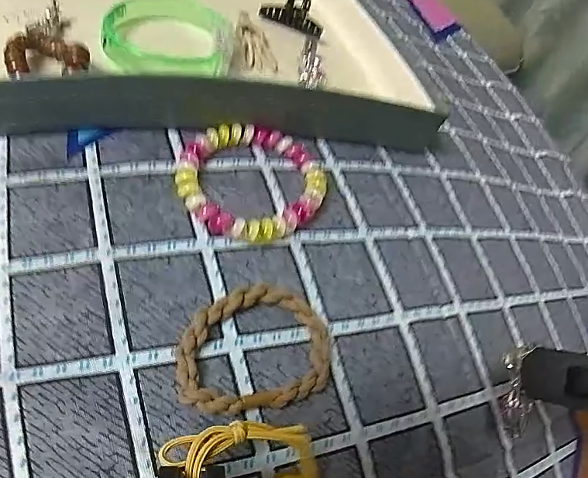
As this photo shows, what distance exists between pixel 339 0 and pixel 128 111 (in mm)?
230

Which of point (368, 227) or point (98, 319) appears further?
point (368, 227)

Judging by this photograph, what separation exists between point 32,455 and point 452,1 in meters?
0.944

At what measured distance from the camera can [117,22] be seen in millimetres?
248

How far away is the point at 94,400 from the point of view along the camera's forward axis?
13.5 centimetres

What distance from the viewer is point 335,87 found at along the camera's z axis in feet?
0.960

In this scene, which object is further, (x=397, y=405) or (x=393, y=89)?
(x=393, y=89)

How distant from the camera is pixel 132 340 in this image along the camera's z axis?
153 millimetres

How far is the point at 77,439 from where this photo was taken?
0.126 meters

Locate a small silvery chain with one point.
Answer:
[516,398]

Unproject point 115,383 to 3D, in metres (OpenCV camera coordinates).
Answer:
(-0.058, 0.046, 0.142)

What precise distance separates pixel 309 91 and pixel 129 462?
0.177 m

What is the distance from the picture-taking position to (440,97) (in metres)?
0.357

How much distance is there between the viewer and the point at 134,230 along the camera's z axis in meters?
0.179

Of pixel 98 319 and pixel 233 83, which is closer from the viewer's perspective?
pixel 98 319

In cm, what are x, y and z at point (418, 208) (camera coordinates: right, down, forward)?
(6.8, -1.8, 25.5)

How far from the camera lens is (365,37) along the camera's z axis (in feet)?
1.074

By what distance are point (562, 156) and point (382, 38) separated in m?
0.219
